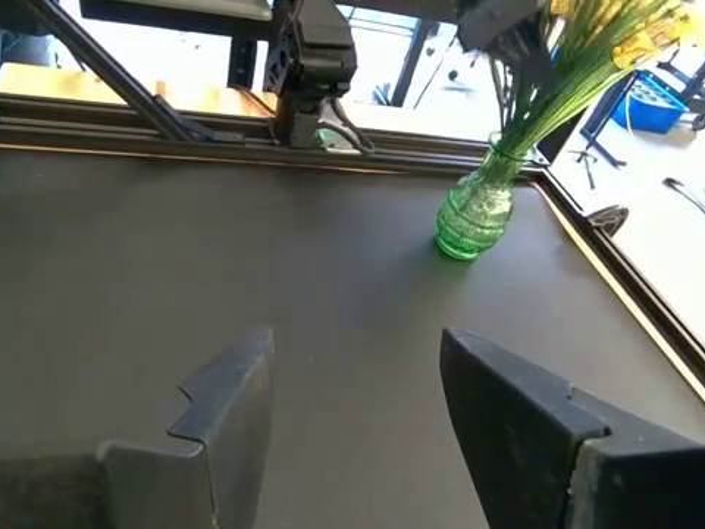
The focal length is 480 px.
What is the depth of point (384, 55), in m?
3.093
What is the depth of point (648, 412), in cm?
43.7
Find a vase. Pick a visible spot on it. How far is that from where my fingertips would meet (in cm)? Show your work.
Where the fingertips would meet: pixel (371, 346), depth: about 10.9 cm
Vase: pixel (473, 213), depth: about 51.0 cm
Forward = object depth - fingertip depth = 51.0 - 10.9 = 40.1 cm
Right of the fingertips: about 14.8 cm
Down from the fingertips: about -7.3 cm
Distance = sqrt(forward^2 + right^2 + down^2) = sqrt(40.1^2 + 14.8^2 + (-7.3)^2) = 43.4 cm
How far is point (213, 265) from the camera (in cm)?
45.1
